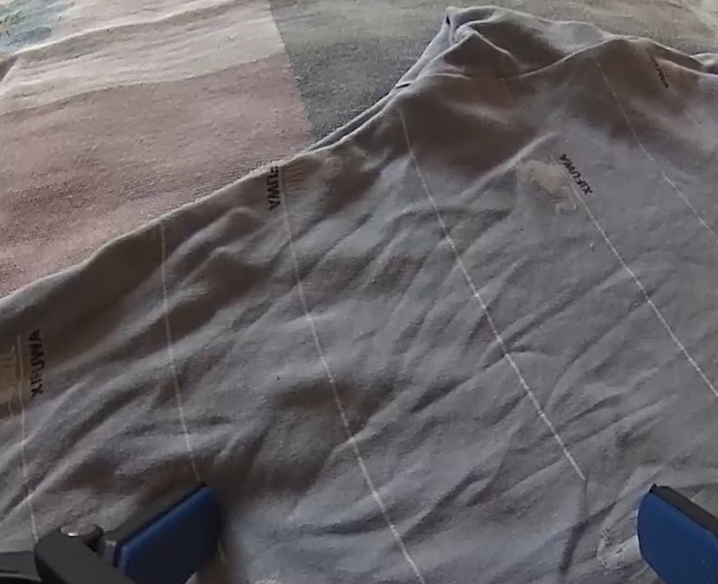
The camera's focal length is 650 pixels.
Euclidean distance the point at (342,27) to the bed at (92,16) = 4.9in
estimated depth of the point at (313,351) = 6.7in
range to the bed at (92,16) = 10.8in
